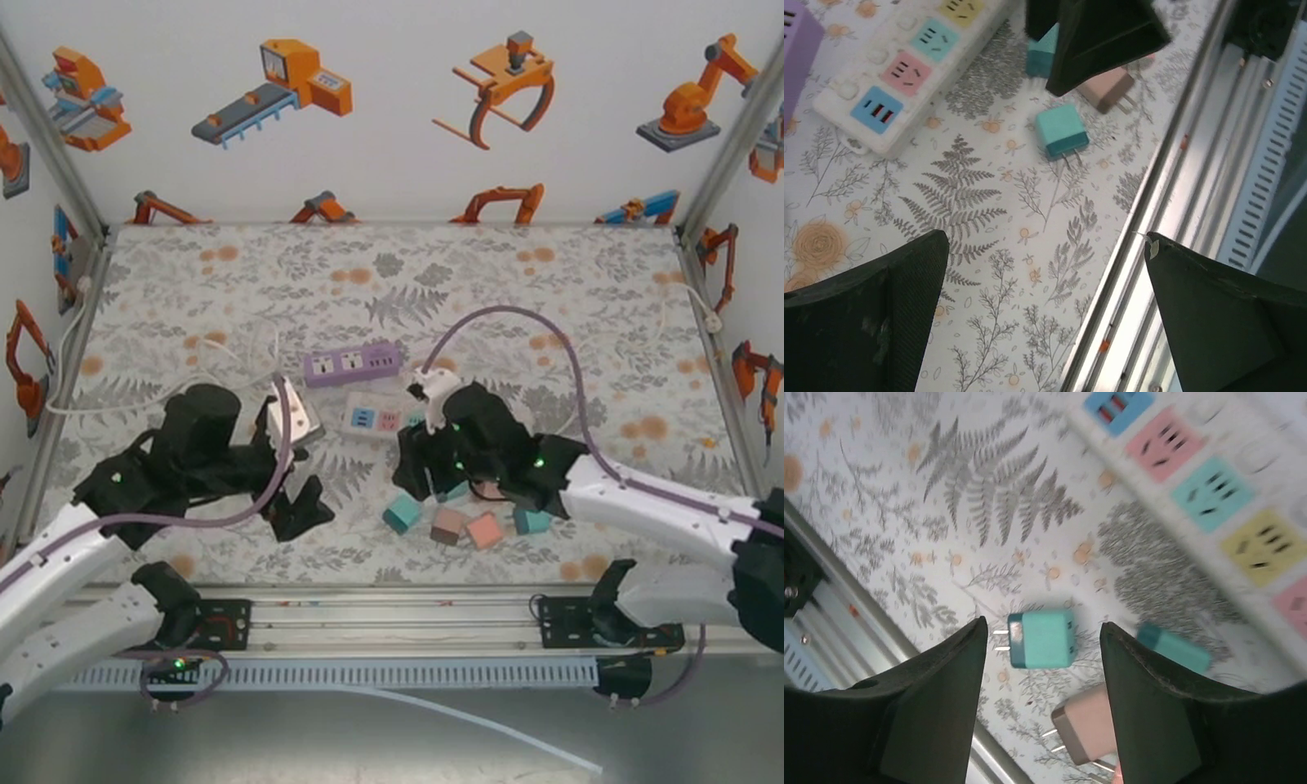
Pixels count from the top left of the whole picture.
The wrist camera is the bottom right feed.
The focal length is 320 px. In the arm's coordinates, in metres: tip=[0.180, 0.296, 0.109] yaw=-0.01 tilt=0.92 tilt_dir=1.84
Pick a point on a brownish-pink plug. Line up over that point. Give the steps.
Brownish-pink plug: at (1086, 723)
Going straight down, the gripper lands at: (1089, 613)
Gap right in the picture ≈ 0.005 m
Gap up in the picture ≈ -0.073 m
Picture right, in the arm's axes = (cos(yaw), sin(yaw)) = (cos(-0.01), sin(-0.01)) = (1.000, -0.010)
Picture up, in the arm's axes = (-sin(yaw), cos(yaw)) = (0.010, 1.000)
Move = gap right × picture right + gap up × picture up = 0.005 × (1.000, -0.010) + (-0.073) × (0.010, 1.000) = (0.004, -0.073) m
Goal = tip + move = (0.180, 0.296) + (0.004, -0.073) = (0.184, 0.223) m
Distance to move = √(0.004² + (-0.073)²) = 0.073 m
Lined up before moving (within 0.02 m)? 0.073 ≥ 0.02, so no
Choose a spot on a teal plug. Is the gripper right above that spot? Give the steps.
Teal plug: at (1042, 639)
Going straight down, the gripper lands at: (1089, 613)
Gap right in the picture ≈ -0.028 m
Gap up in the picture ≈ -0.017 m
Picture right, in the arm's axes = (cos(yaw), sin(yaw)) = (cos(-0.01), sin(-0.01)) = (1.000, -0.010)
Picture up, in the arm's axes = (-sin(yaw), cos(yaw)) = (0.010, 1.000)
Move = gap right × picture right + gap up × picture up = -0.028 × (1.000, -0.010) + (-0.017) × (0.010, 1.000) = (-0.028, -0.017) m
Goal = tip + move = (0.180, 0.296) + (-0.028, -0.017) = (0.152, 0.279) m
Distance to move = √((-0.028)² + (-0.017)²) = 0.033 m
Lined up (within 0.02 m)? 0.033 ≥ 0.02, so no
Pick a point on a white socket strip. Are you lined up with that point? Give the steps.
White socket strip: at (1209, 481)
Going straight down, the gripper lands at: (1089, 613)
Gap right in the picture ≈ 0.078 m
Gap up in the picture ≈ 0.083 m
Picture right, in the arm's axes = (cos(yaw), sin(yaw)) = (cos(-0.01), sin(-0.01)) = (1.000, -0.010)
Picture up, in the arm's axes = (-sin(yaw), cos(yaw)) = (0.010, 1.000)
Move = gap right × picture right + gap up × picture up = 0.078 × (1.000, -0.010) + 0.083 × (0.010, 1.000) = (0.079, 0.082) m
Goal = tip + move = (0.180, 0.296) + (0.079, 0.082) = (0.259, 0.378) m
Distance to move = √(0.079² + 0.082²) = 0.114 m
Lined up (within 0.02 m)? 0.114 ≥ 0.02, so no
